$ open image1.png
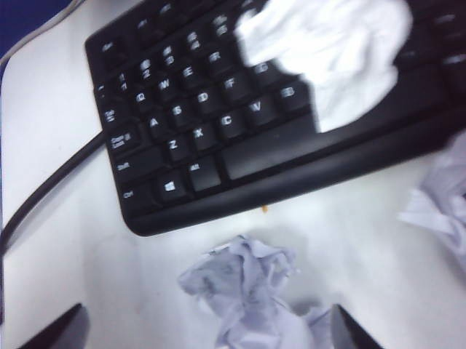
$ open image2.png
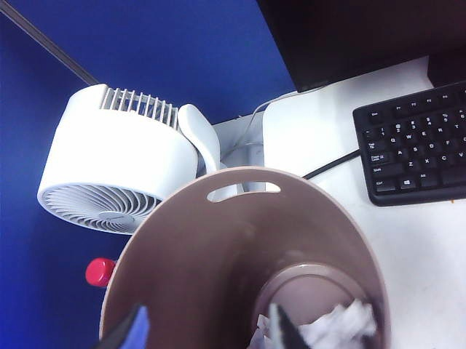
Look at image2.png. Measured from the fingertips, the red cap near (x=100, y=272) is 34.0 cm away.
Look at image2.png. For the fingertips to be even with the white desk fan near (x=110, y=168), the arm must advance 27.1 cm.
